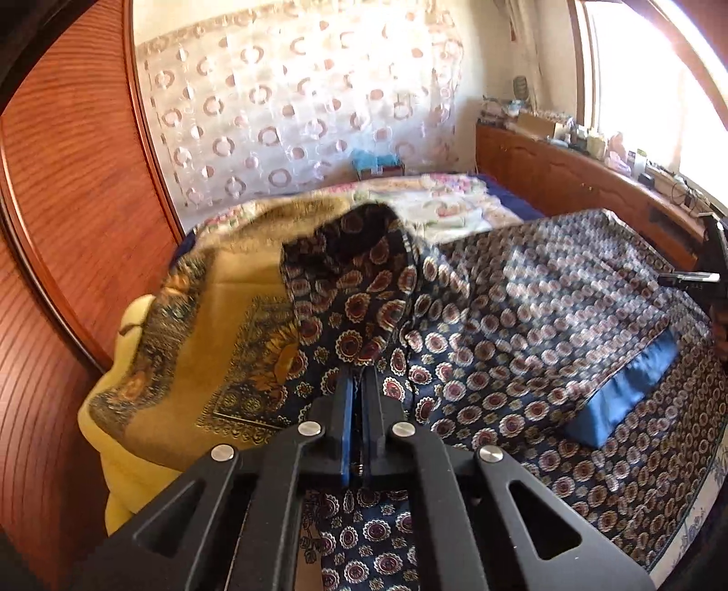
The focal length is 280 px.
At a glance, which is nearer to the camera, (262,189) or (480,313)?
(480,313)

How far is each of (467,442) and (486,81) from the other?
2465 mm

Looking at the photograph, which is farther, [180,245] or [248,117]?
[248,117]

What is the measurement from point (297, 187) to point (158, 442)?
1958mm

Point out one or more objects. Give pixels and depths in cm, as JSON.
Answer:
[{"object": "patterned garment", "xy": [501, 318], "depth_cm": 22.3}]

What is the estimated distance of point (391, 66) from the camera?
54.13 inches

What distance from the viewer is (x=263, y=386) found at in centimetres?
13.9

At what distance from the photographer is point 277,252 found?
0.788 ft

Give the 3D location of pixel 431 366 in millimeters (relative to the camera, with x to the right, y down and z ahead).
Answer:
(50, 40, 184)

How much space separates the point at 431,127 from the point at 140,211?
6.221 feet

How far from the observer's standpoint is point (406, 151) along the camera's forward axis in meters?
1.80

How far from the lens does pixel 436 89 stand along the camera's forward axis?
1.51m

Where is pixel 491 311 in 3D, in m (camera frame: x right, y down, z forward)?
(0.119, 0.004, 0.230)

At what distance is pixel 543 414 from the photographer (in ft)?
0.50

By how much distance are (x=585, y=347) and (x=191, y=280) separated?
14.28 inches

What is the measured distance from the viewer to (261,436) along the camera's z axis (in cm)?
12.1

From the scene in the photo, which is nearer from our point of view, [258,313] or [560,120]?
[258,313]

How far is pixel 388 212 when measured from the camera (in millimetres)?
160
